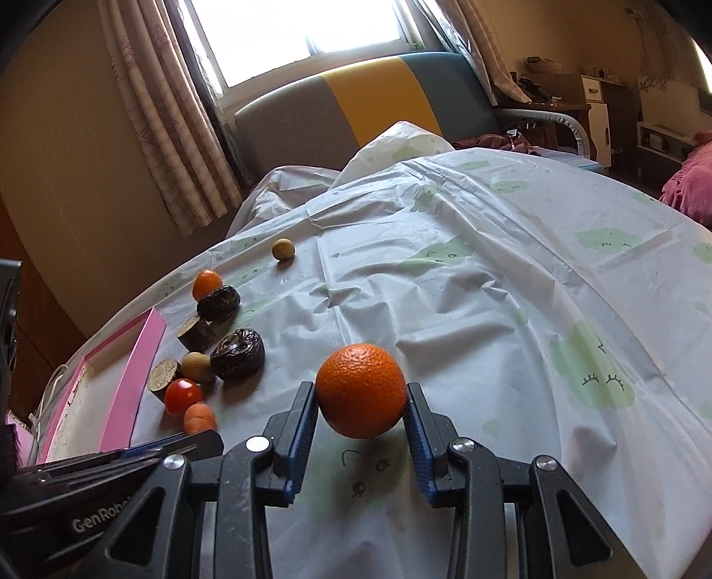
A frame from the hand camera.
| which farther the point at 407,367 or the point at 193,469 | the point at 407,367 |
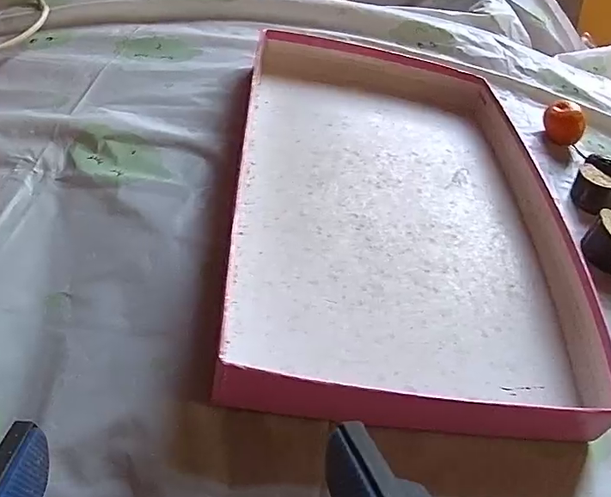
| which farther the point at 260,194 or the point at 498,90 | the point at 498,90 |
